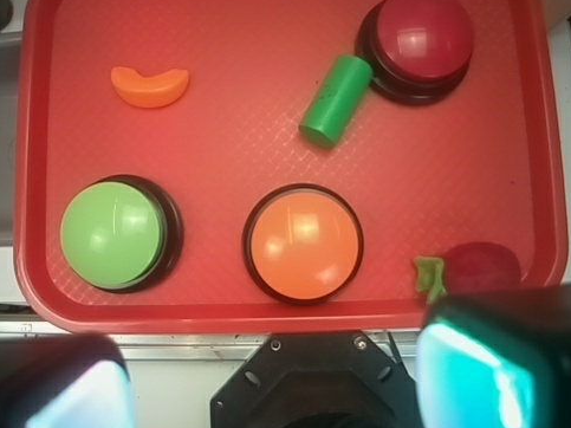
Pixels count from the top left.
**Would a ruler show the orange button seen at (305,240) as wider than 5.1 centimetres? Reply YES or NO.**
YES

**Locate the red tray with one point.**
(231,24)

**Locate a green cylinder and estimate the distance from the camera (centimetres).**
(335,101), 27.4 centimetres

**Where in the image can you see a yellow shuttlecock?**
not in the image

